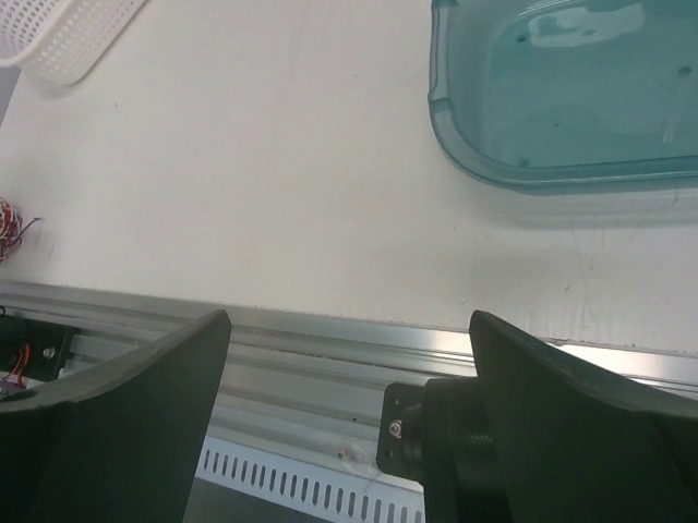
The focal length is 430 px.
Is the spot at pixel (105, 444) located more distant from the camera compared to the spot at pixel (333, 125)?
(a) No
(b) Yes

a

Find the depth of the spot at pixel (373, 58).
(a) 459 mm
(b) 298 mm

a

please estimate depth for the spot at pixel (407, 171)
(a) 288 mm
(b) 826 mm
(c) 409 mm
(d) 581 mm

c

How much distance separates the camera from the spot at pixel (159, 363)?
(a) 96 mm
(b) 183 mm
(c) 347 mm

a

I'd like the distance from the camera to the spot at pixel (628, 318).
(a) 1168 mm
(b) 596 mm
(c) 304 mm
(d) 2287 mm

c

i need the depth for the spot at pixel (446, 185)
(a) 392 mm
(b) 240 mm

a

